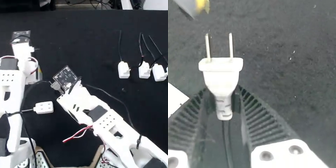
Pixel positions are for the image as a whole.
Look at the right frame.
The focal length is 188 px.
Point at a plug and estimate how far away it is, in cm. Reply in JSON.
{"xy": [220, 72], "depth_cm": 11.4}
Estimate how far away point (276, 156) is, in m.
0.073
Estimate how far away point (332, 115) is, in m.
0.198
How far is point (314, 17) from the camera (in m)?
0.247
